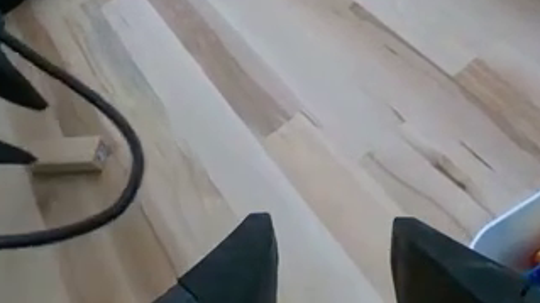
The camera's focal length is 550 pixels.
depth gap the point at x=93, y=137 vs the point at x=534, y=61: 10.3cm
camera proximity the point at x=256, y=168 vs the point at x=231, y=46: the point at x=256, y=168
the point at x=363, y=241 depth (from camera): 33.7cm
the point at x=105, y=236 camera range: 41.1cm
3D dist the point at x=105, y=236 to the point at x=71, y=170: 7.9cm
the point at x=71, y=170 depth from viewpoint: 45.8cm
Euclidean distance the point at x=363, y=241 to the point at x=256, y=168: 9.7cm
